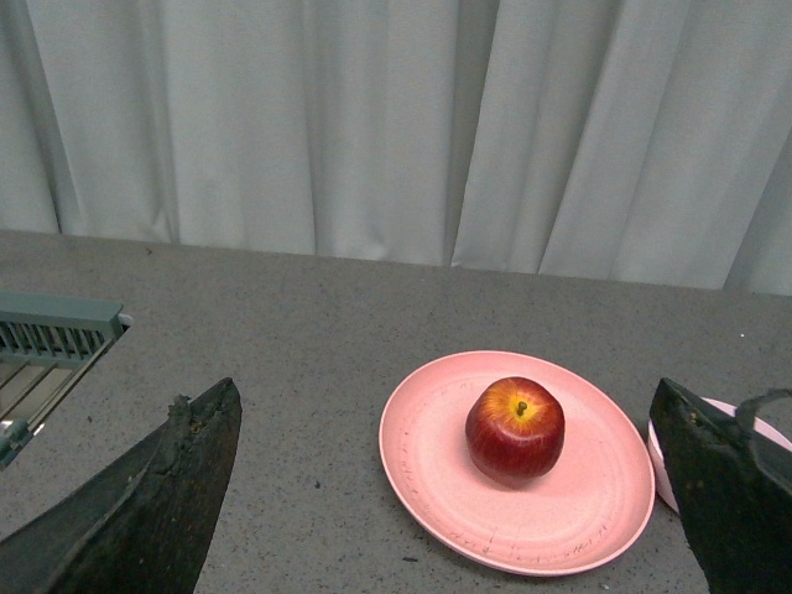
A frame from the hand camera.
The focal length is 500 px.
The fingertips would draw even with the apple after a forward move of 7.9 inches.
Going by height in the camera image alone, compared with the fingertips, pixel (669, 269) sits higher.
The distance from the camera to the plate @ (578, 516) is 15.3 inches.
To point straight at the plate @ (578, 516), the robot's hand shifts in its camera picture down.
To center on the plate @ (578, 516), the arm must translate right.
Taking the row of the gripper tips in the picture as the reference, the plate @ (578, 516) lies below it.
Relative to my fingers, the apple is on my right.
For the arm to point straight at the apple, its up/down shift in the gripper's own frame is 7.9 inches down.
